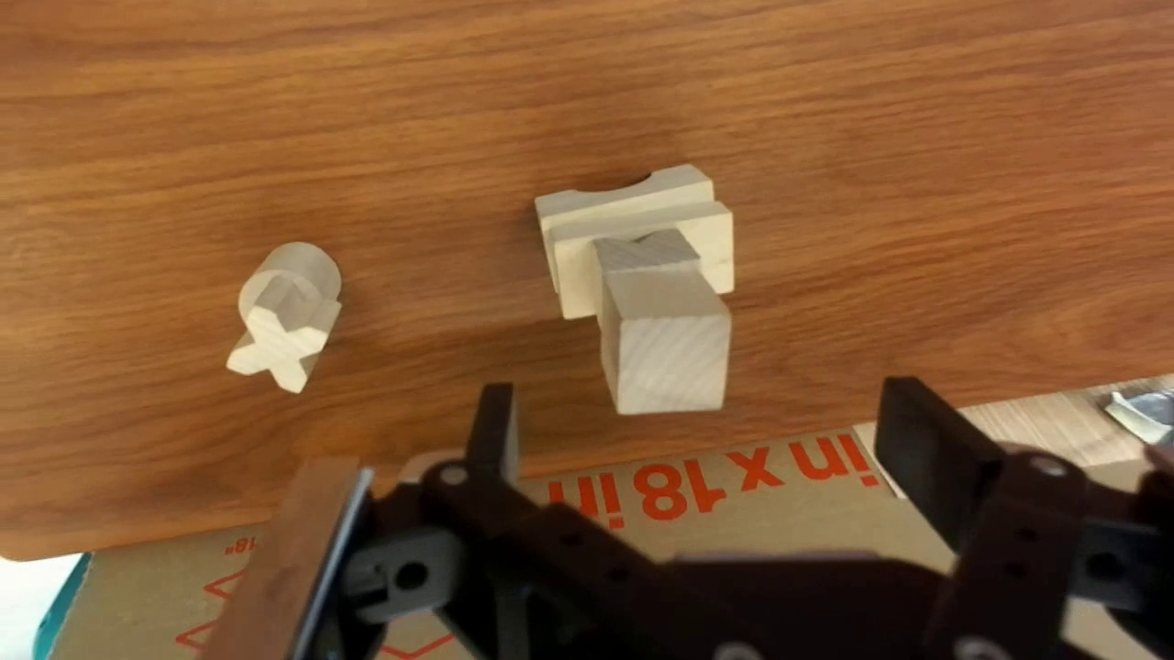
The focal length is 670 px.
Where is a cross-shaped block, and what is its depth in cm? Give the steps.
Pixel: (275, 344)
Opposite edges: (267, 369), (302, 292)
Size in the image = sqrt((302 - 267)**2 + (369 - 292)**2) = 85 px
Actual size ~ 2.8 cm
Depth = focal length * actual size / size in the image = 670 * 2.8 / 85 = 22.1 cm
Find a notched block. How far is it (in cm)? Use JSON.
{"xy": [633, 257], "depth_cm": 19.8}
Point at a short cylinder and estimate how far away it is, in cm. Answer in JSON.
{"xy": [307, 266], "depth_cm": 23.8}
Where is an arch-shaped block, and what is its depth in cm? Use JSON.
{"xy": [633, 203], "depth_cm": 22.7}
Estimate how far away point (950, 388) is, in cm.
31.6
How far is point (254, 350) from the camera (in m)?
0.209
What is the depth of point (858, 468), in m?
0.317
